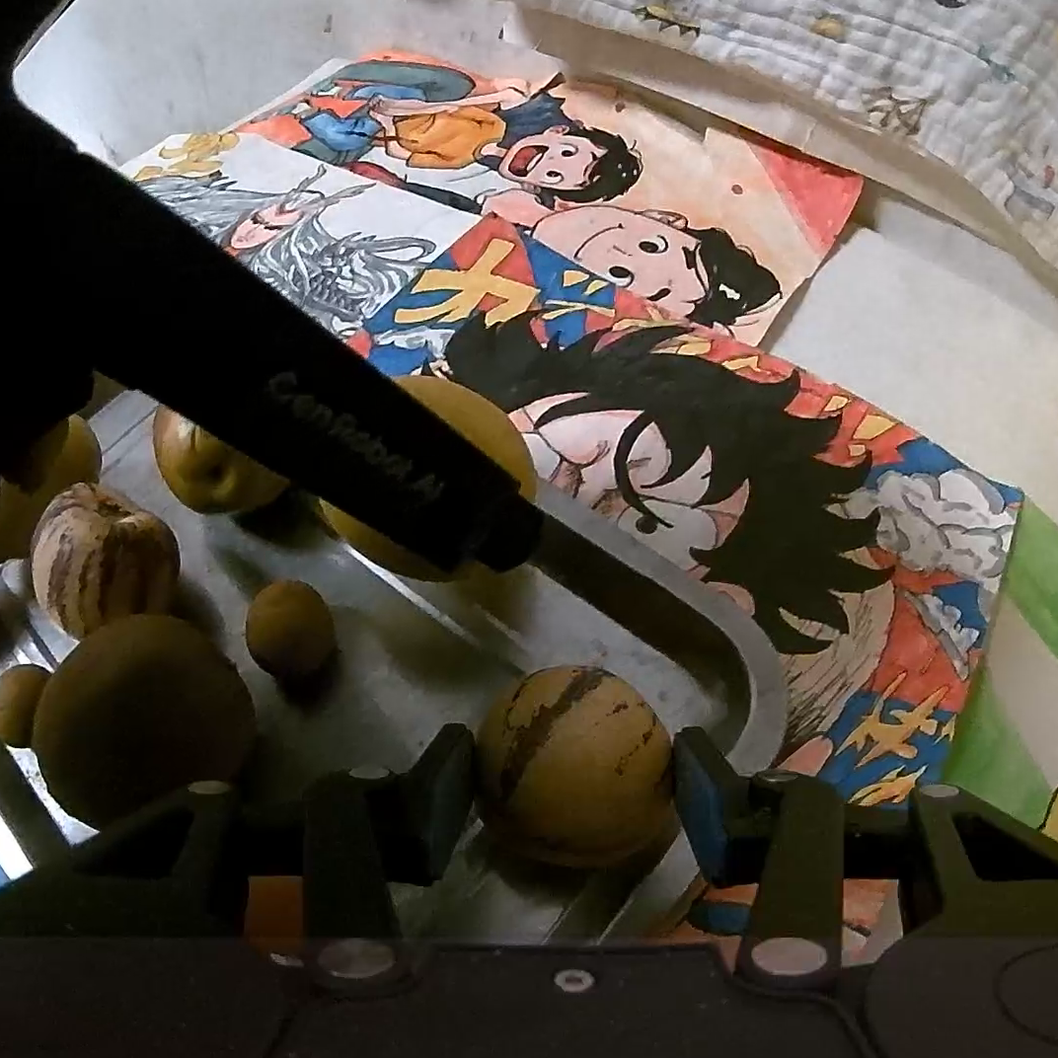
Operator: Jaw opening for the tan round melon near (x=575, y=767)? (in millimetres) A rough figure will do.
Robot: 35 millimetres
